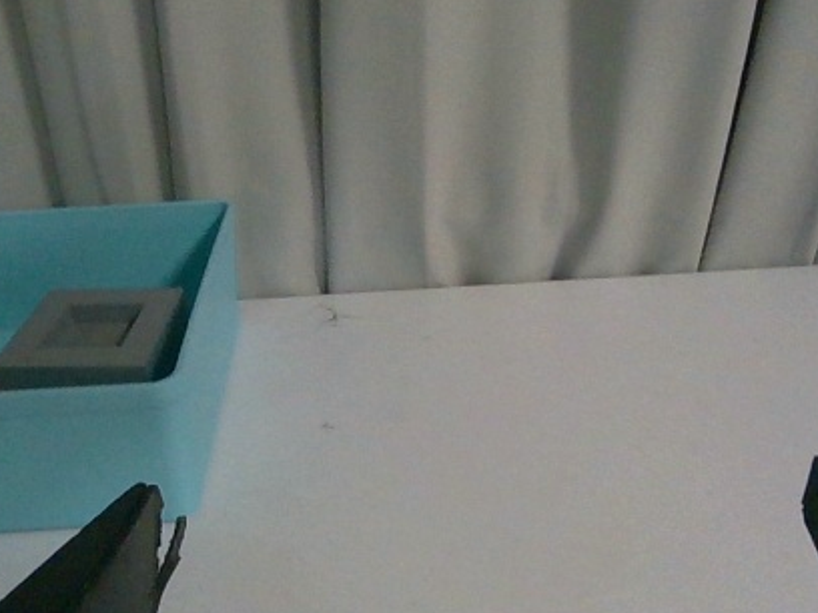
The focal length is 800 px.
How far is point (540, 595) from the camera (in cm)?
40.8
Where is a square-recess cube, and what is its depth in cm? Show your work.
Pixel: (87, 337)
Edges: (12, 340), (170, 336)
Size in the image = sqrt((170 - 12)^2 + (340 - 336)^2) = 158 px
Physical size: about 9.3 cm
Depth = focal length * physical size / size in the image = 800 * 9.3 / 158 = 47.1 cm
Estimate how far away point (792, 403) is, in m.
0.535
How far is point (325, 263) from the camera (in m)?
0.671
